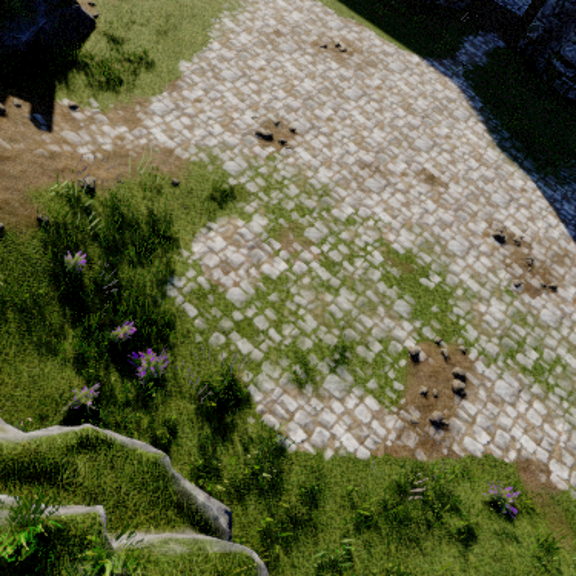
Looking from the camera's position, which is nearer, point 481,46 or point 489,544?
point 489,544

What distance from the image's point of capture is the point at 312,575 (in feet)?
26.4

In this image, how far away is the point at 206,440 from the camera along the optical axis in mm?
8795

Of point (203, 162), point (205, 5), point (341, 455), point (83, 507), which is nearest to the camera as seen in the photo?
point (83, 507)

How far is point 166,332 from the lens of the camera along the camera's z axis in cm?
973

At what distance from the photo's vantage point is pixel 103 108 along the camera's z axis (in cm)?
1262

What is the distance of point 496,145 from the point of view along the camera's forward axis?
1663 centimetres

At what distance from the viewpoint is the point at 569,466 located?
34.4ft

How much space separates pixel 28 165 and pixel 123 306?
363cm

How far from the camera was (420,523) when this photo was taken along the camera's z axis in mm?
8902

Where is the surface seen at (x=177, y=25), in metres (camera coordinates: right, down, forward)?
(-3.56, -8.36, 15.55)

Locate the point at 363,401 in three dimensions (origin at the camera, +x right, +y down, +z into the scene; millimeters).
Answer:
(1485, 2296, 10025)

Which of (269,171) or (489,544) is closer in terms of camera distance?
(489,544)

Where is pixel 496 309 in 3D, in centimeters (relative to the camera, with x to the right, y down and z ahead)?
(504, 53, 1239)

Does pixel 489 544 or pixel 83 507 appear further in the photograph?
pixel 489 544

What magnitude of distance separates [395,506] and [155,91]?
11904mm

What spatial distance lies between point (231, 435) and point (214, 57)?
38.1ft

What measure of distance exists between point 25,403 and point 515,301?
1123cm

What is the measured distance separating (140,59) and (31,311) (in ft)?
29.5

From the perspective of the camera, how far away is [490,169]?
15.5m

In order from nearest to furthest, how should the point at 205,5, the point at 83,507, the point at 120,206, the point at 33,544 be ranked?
the point at 33,544, the point at 83,507, the point at 120,206, the point at 205,5

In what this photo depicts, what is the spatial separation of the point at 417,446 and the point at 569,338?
17.6 feet

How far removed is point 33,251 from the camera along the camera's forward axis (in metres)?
9.07
